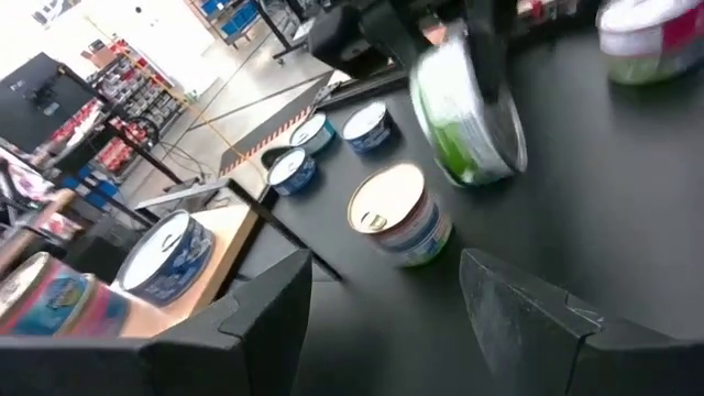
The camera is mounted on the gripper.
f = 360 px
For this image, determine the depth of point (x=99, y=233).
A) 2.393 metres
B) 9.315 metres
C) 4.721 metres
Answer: A)
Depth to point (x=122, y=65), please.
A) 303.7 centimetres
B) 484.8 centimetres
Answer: B)
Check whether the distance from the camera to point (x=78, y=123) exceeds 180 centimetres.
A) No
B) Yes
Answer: B)
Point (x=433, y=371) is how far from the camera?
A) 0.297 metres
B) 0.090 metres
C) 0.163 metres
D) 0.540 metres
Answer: A)
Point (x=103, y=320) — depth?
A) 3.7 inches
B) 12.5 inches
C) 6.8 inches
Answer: B)
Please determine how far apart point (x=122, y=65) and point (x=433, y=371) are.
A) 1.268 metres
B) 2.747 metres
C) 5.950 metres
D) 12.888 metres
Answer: C)
